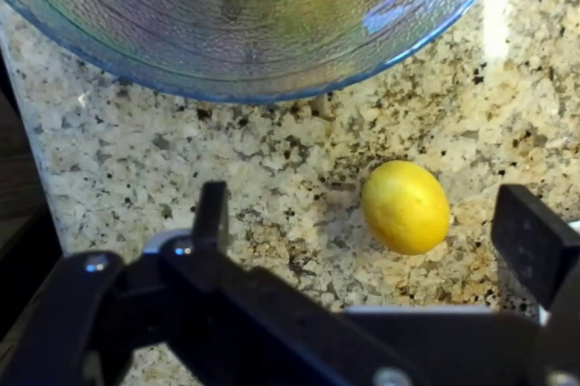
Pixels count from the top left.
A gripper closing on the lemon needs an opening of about 5.4 centimeters.
